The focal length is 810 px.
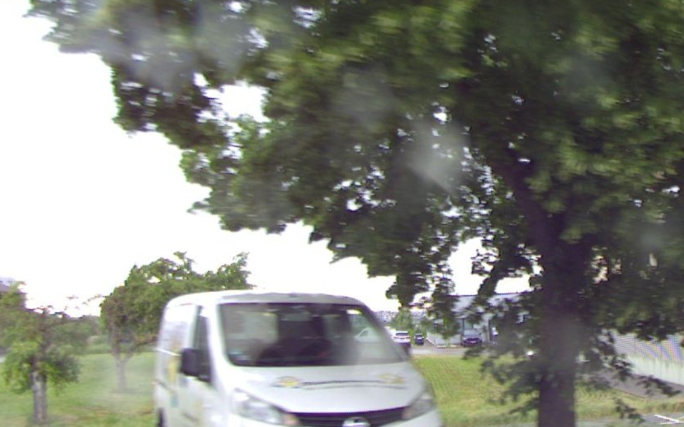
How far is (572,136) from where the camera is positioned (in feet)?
17.2

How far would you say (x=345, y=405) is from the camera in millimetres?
5608

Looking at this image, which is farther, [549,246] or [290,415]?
[549,246]

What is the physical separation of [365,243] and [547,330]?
3.03 meters

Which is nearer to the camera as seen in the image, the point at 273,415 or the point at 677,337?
the point at 273,415

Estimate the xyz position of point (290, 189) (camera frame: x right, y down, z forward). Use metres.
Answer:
(-0.41, -0.18, 6.85)

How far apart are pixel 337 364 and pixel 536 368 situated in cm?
268

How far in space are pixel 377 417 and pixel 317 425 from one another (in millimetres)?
452

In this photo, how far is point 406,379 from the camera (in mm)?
6016

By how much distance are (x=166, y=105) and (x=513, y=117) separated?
8.64ft

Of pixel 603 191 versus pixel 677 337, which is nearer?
pixel 603 191

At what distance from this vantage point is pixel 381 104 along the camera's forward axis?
485cm

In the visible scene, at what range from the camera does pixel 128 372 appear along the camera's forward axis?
154ft

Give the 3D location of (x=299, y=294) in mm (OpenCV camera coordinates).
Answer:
(-360, 676, 7124)

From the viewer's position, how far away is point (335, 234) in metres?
6.19

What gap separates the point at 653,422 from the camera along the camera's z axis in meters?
11.5

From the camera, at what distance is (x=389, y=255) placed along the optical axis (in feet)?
21.3

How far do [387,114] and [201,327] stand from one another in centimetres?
265

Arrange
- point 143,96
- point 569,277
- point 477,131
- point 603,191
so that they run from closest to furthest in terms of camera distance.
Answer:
point 603,191 → point 477,131 → point 143,96 → point 569,277

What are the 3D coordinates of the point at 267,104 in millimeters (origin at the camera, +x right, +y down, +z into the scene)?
(-430, -623, 5145)

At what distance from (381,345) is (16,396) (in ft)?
112

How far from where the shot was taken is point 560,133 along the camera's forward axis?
5.22m

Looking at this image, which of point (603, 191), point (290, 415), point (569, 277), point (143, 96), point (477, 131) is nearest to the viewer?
point (603, 191)
